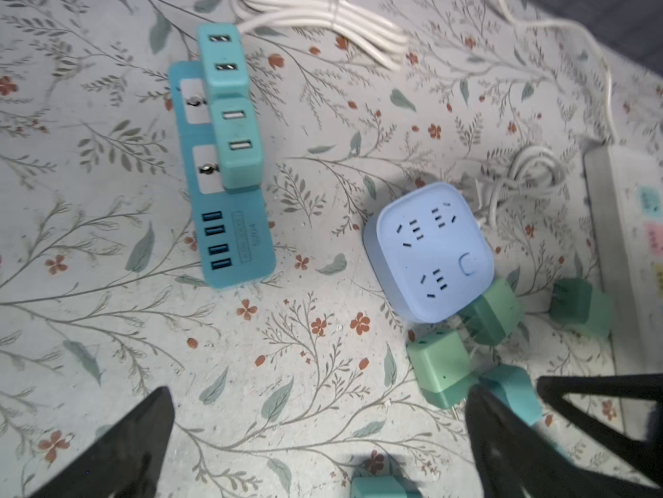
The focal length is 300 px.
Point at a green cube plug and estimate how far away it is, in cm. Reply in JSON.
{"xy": [492, 315], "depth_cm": 25.3}
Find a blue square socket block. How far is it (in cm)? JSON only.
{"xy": [428, 251], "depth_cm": 24.5}
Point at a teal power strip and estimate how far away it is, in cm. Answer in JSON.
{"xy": [228, 214], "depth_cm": 20.6}
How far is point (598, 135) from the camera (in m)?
0.384
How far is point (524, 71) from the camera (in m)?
0.370
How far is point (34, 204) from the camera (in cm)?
20.2
